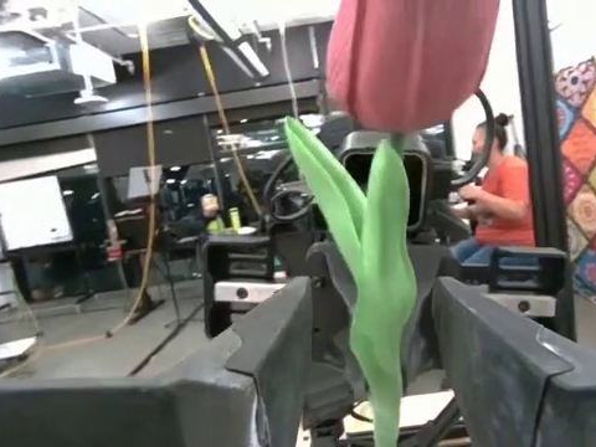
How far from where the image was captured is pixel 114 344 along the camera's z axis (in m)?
3.788

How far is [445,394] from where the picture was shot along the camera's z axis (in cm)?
72.5

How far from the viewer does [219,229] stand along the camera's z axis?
14.715 ft

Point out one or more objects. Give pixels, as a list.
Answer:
- bud (412,56)

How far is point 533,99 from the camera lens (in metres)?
0.501

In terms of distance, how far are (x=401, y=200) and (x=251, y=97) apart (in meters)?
4.931

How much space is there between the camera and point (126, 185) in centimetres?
493.6

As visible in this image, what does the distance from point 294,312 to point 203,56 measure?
516.1cm

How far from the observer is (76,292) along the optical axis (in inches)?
202.70

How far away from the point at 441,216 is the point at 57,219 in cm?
566.1

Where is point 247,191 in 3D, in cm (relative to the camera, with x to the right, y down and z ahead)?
(-58.6, -37.7, 487.5)

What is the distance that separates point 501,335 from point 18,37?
15.386 ft

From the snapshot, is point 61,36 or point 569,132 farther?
point 61,36

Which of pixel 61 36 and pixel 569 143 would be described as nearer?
pixel 569 143

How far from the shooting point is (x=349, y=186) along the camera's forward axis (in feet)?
0.402

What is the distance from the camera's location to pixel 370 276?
0.115 meters

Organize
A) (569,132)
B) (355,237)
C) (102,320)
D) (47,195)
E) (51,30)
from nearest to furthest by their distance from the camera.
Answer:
(355,237) < (569,132) < (51,30) < (102,320) < (47,195)

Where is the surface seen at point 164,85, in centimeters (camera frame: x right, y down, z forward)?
(-153.0, -160.1, 480.7)
